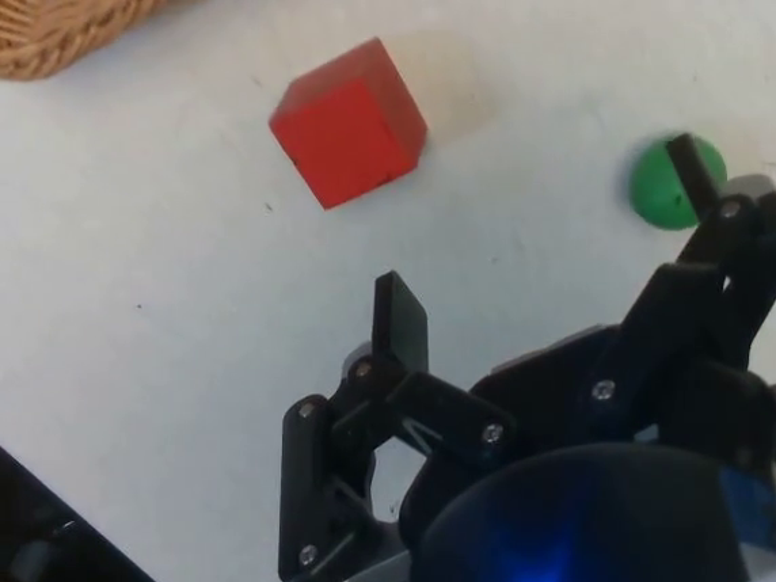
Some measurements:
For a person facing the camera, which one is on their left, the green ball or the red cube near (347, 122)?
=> the green ball
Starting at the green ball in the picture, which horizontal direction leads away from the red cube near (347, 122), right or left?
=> right
